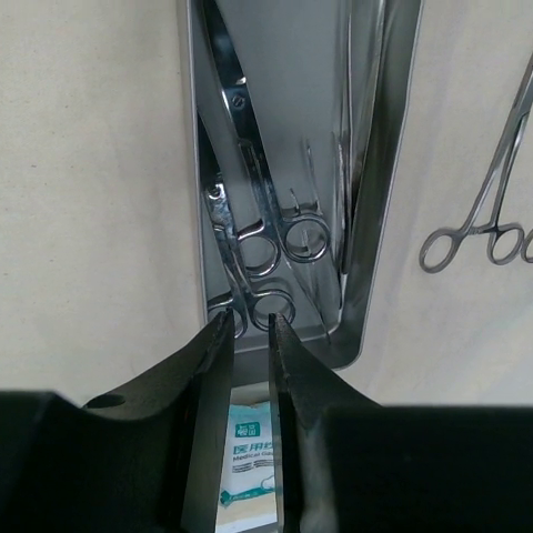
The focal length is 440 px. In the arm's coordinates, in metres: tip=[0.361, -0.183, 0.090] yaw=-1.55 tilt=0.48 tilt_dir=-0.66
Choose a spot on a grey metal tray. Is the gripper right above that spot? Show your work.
Grey metal tray: at (289, 43)
Going straight down, the gripper lands at: (208, 232)
Offset right in the picture: about 0.038 m
Offset up in the picture: about 0.081 m
Picture right, in the arm's axes = (cos(yaw), sin(yaw)) = (cos(-1.55), sin(-1.55)) = (0.021, -1.000)
Picture up, in the arm's axes = (-sin(yaw), cos(yaw)) = (1.000, 0.021)
Move = offset right * picture right + offset up * picture up = 0.038 * (0.021, -1.000) + 0.081 * (1.000, 0.021) = (0.082, -0.036) m
Goal = tip + move = (0.361, -0.183) + (0.082, -0.036) = (0.443, -0.219) m
Length of the move = sqrt(0.082^2 + (-0.036)^2) = 0.090 m
Lined up (within 0.02 m)? 0.090 >= 0.02, so no
